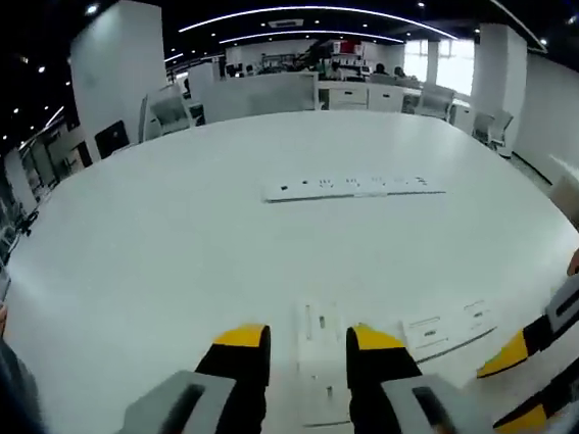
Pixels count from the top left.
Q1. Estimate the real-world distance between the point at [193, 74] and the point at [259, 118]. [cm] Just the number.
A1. 159.2

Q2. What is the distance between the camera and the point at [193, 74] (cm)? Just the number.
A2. 160.3

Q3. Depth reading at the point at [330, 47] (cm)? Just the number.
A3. 411.1

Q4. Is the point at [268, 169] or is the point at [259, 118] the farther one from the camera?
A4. point at [259, 118]

